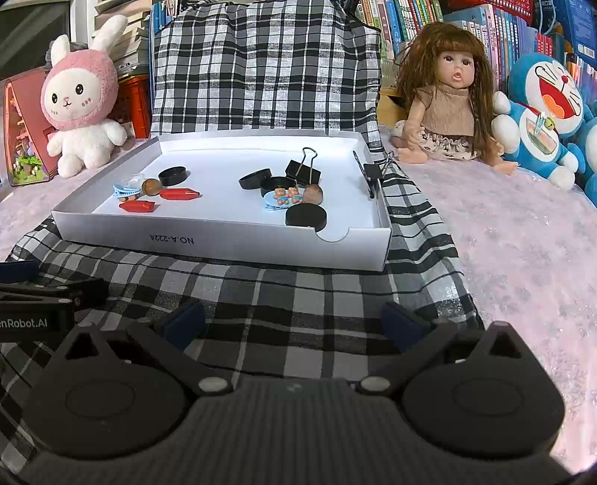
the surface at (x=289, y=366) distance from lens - 12.6cm
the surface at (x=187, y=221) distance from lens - 17.4cm
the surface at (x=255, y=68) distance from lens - 39.3cm
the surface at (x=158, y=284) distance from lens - 16.7cm
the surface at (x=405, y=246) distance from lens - 20.1cm
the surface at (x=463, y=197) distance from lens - 27.1cm
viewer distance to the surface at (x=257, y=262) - 18.4cm
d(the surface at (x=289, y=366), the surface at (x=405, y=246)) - 12.8cm
